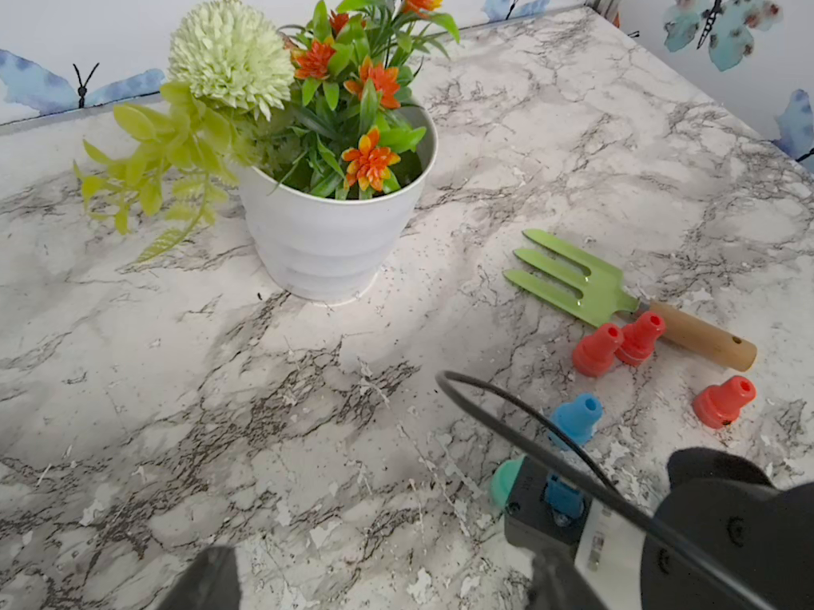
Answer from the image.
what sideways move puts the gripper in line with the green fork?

right: 17.7 centimeters

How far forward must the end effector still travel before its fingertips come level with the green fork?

31.4 centimeters

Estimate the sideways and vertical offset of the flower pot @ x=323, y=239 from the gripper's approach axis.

left: 3.1 centimeters, down: 4.4 centimeters

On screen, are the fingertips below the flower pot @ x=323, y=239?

yes

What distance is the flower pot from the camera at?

31.8 centimeters

